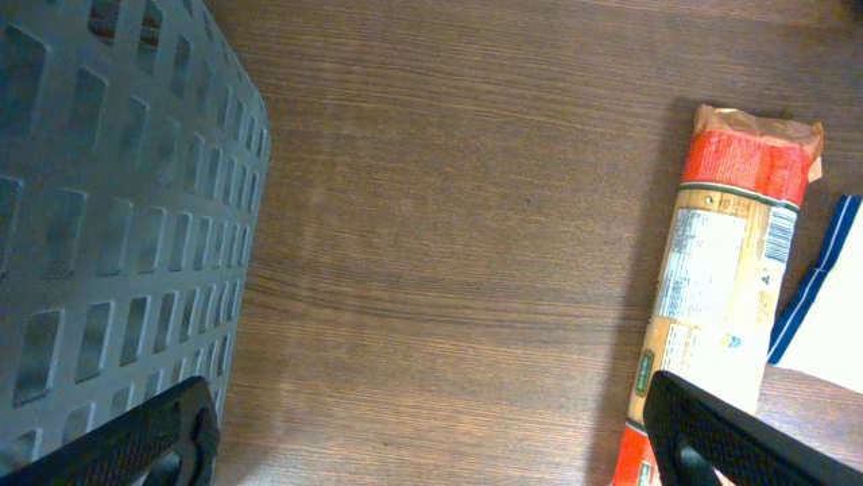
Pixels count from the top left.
tool tip to the grey slotted basket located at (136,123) along axis:
0.11 meters.
vertical error from the gripper axis to the grey slotted basket, wrist view:
Up: 0.04 meters.
the grey slotted basket left/right from fingers:
Left: 0.12 meters.
